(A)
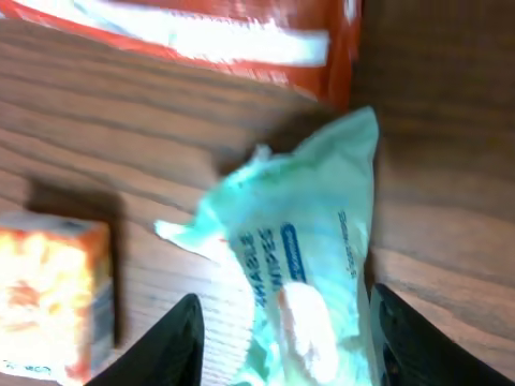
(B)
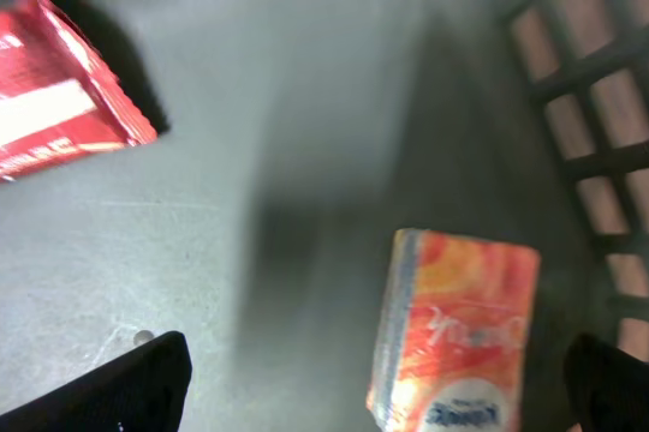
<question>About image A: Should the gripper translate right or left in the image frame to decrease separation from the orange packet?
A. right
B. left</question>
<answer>B</answer>
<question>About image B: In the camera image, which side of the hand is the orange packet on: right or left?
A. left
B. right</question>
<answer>B</answer>
